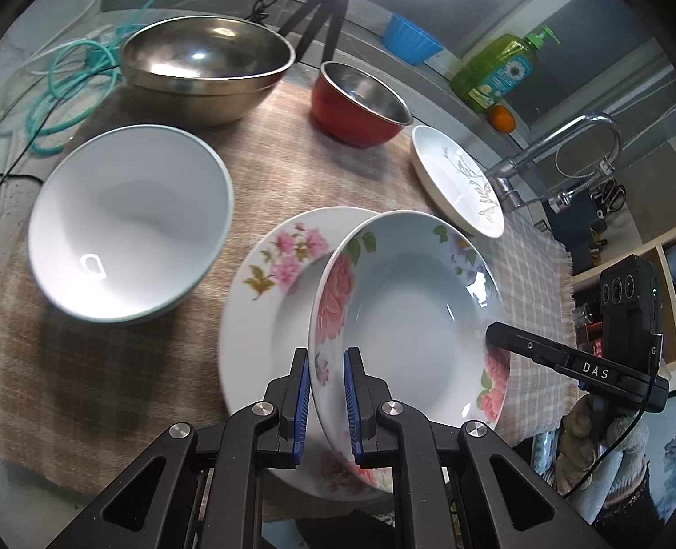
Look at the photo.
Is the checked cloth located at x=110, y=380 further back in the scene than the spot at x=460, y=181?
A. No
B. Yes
A

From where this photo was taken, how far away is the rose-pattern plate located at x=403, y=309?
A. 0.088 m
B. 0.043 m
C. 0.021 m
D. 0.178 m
D

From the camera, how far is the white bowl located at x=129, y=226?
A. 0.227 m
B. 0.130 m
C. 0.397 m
B

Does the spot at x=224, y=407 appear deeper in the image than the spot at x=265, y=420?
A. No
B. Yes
B

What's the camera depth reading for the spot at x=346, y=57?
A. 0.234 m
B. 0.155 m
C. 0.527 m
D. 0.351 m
D

